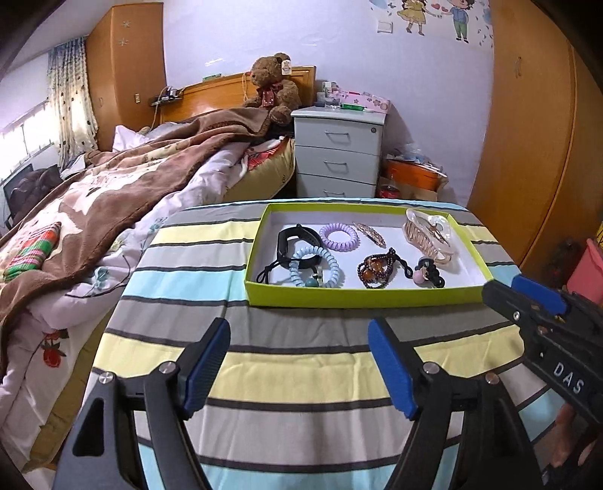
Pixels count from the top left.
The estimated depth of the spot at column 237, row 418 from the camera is 14cm.
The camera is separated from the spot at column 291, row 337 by 20cm.
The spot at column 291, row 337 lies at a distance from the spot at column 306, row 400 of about 6cm.
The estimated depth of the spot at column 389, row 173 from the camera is 110cm.
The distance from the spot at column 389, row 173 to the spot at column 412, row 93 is 54cm.
